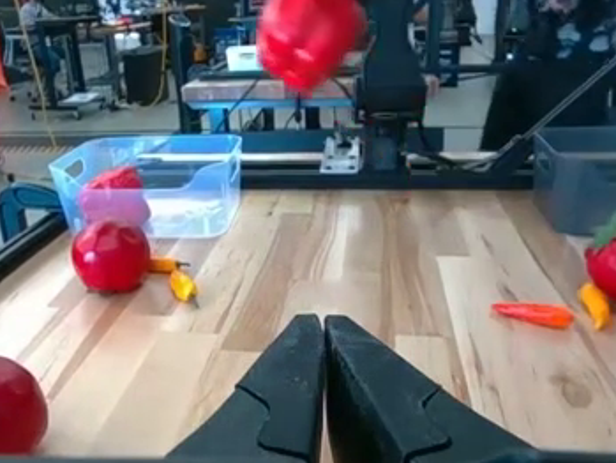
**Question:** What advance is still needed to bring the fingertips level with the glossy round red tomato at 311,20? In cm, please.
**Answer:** 36.8 cm.

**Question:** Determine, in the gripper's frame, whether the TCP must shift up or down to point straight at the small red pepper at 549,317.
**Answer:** Down.

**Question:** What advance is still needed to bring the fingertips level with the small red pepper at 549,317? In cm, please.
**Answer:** 28.2 cm.

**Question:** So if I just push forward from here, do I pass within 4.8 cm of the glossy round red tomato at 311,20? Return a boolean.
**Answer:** False

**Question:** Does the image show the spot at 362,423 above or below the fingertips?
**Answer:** Below.

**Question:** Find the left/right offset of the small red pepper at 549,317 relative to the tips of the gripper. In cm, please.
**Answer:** 19.3 cm right.

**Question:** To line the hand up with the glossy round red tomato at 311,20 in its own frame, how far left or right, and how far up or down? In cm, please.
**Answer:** 1.7 cm right, then 6.8 cm up.

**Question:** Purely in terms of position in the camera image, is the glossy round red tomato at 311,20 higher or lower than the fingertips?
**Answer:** Higher.

